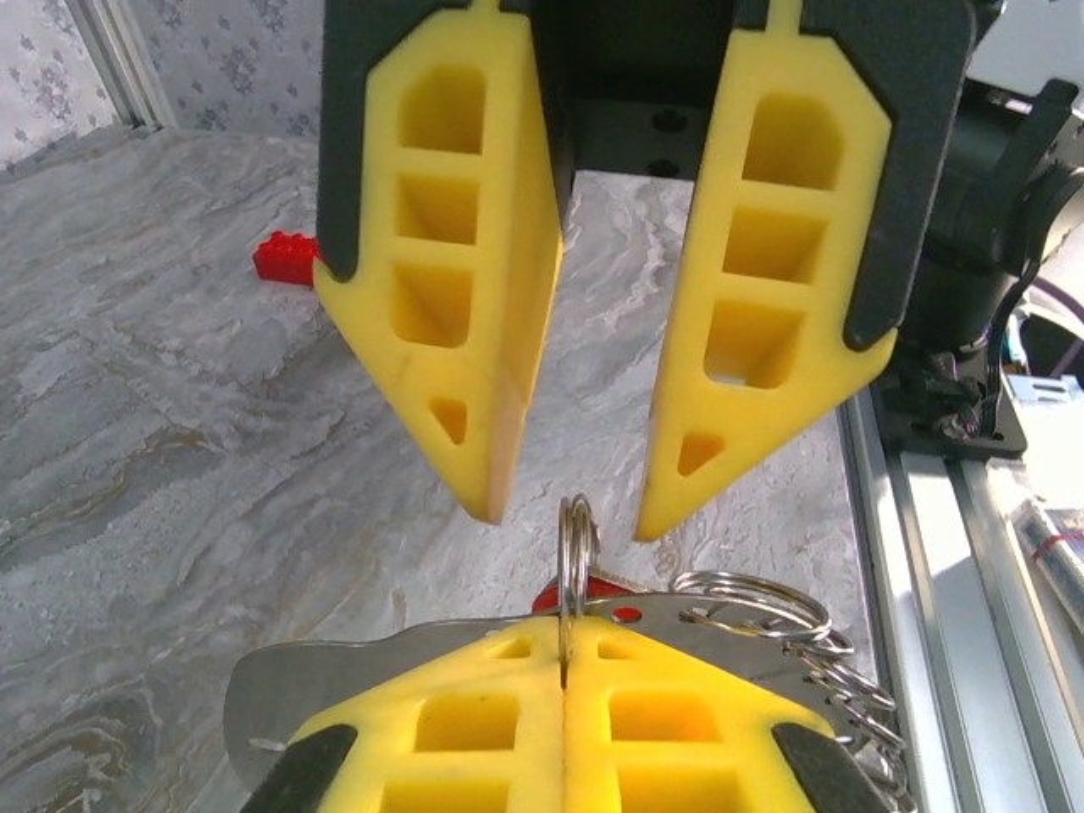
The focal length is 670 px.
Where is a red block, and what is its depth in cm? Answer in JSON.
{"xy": [283, 258], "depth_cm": 45.8}
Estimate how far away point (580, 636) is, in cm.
8.3
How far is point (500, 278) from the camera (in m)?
0.082
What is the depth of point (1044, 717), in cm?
24.9
